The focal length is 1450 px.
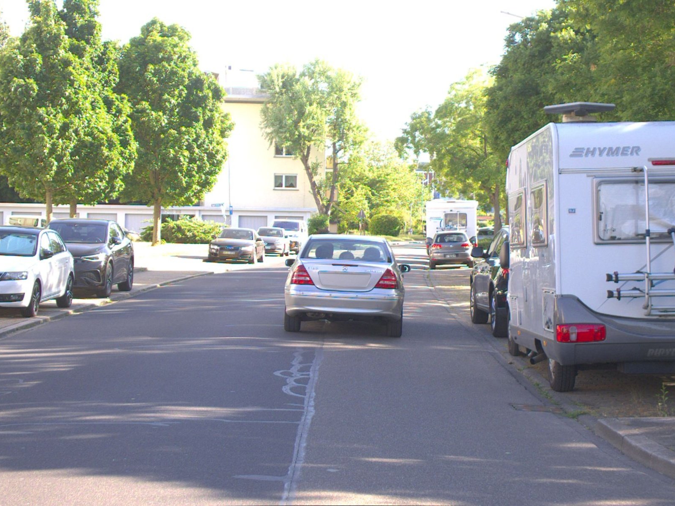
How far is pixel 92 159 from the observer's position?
5265 centimetres

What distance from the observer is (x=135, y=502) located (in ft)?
25.8

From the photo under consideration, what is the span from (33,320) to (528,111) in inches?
907

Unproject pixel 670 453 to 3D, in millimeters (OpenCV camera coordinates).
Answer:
(2337, 1393, 10151)

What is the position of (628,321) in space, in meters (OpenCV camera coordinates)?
(2.69, 0.63, 13.38)

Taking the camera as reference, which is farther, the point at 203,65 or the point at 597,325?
the point at 203,65

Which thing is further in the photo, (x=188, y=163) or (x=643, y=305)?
(x=188, y=163)

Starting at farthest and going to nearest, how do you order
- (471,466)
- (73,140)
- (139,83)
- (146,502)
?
(139,83), (73,140), (471,466), (146,502)

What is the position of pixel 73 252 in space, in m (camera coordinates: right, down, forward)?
(-4.69, 0.00, 25.67)

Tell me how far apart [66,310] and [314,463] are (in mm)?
16181

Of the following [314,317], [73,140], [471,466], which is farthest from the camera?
[73,140]

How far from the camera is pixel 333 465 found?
9.34 metres

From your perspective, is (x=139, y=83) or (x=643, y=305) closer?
(x=643, y=305)

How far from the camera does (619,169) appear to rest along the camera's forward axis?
13.4 meters

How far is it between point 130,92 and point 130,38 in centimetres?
766

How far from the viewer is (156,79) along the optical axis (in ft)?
234

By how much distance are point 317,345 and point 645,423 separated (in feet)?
24.2

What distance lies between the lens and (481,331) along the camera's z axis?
2223cm

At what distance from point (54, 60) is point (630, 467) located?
144 feet

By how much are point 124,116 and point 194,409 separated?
5271cm

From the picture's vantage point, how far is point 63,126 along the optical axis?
51029 mm

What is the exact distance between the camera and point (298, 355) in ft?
55.7

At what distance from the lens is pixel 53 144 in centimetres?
5103
